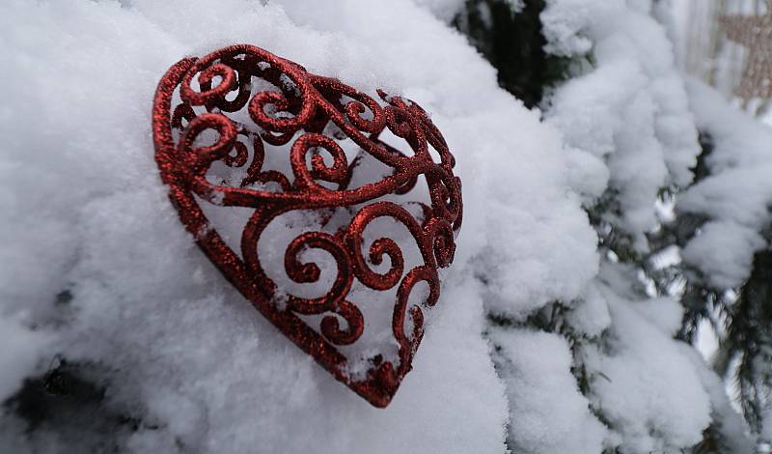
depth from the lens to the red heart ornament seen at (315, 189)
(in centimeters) Estimated at 14.3 cm.
